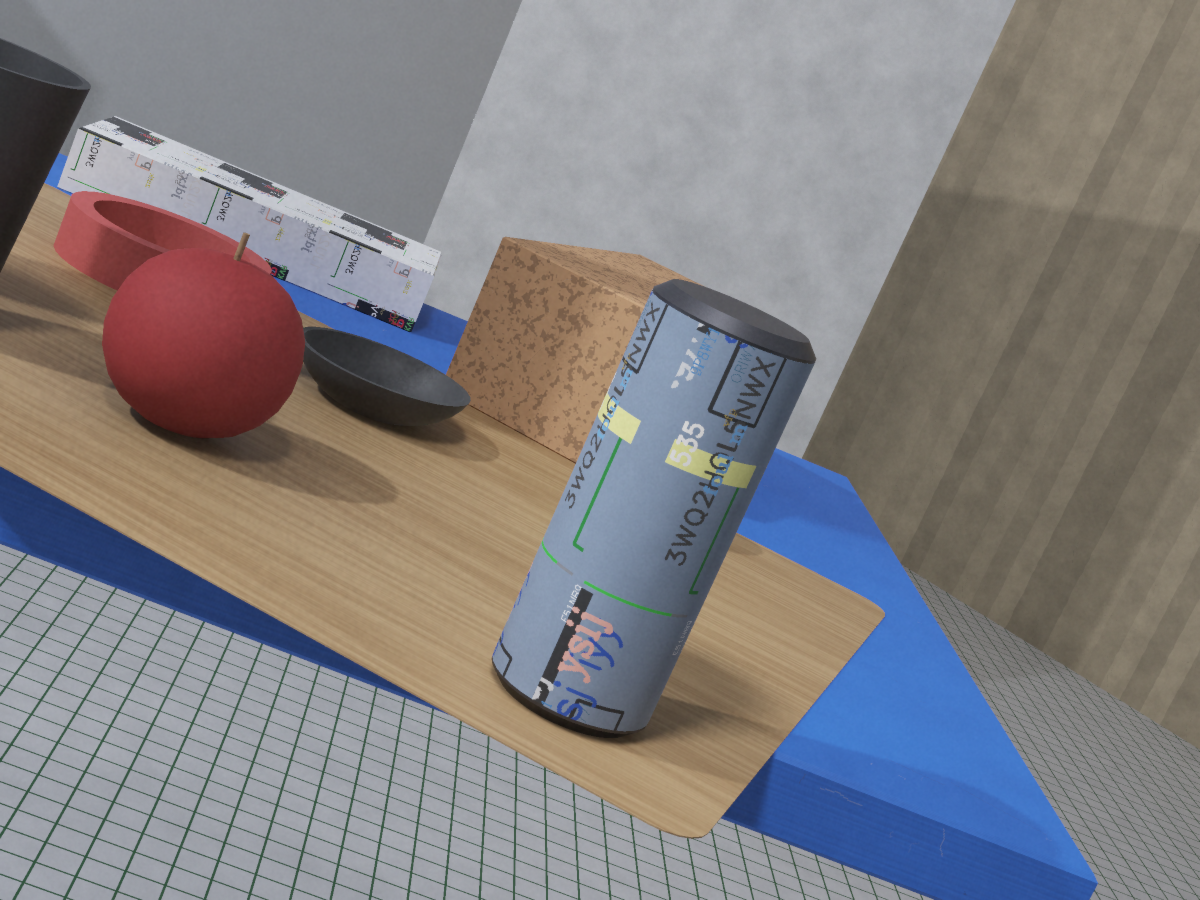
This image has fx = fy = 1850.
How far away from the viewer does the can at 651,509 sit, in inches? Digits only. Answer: 21.1
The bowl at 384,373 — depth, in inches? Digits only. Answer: 33.1
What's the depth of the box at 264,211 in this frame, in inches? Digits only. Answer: 38.5
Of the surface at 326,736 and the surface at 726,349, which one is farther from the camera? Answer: surface at 326,736
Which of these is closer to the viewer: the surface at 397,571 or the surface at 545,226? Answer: surface at 397,571
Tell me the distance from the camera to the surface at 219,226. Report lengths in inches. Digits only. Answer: 38.5
